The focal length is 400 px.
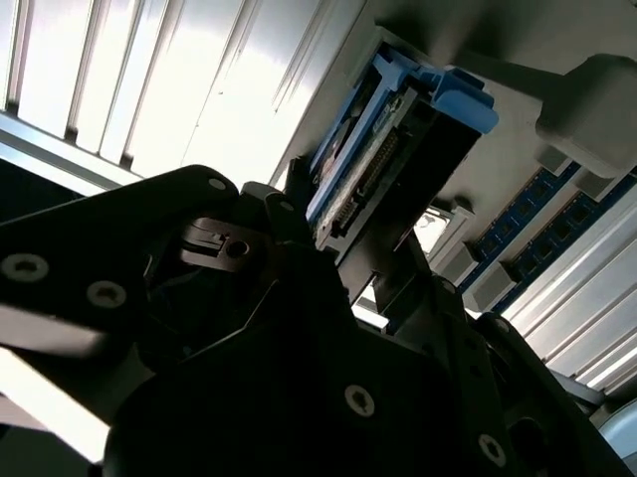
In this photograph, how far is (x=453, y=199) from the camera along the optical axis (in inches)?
10.93

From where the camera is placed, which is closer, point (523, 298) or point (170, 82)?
point (170, 82)

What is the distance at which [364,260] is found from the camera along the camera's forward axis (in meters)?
0.13

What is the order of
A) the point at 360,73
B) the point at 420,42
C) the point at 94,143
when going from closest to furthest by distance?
the point at 360,73
the point at 420,42
the point at 94,143

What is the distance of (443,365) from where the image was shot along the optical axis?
87 mm

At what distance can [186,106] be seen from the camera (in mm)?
261

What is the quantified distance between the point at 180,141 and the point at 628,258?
353mm

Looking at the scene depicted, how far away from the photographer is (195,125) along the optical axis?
0.878 ft

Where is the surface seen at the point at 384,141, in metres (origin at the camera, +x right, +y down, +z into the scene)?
(0.020, -0.028, 0.116)

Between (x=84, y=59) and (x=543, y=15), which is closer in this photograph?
(x=543, y=15)

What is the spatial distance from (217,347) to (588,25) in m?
0.27

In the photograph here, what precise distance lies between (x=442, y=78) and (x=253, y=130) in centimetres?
18.6

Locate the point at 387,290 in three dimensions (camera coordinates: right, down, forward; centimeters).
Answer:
(2.4, 1.8, 13.3)

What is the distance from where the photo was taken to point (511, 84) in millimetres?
155

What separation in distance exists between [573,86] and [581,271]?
0.25 metres

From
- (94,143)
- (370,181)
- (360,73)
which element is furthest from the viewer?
(94,143)

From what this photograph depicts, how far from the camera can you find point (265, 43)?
241 mm

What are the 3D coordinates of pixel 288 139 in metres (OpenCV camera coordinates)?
(-0.020, -0.066, 0.270)

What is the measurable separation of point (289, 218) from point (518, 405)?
0.08 m

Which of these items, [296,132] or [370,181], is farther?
[296,132]

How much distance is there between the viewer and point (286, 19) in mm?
234

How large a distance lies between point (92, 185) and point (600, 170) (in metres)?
0.31

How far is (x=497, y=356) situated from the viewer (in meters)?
0.11
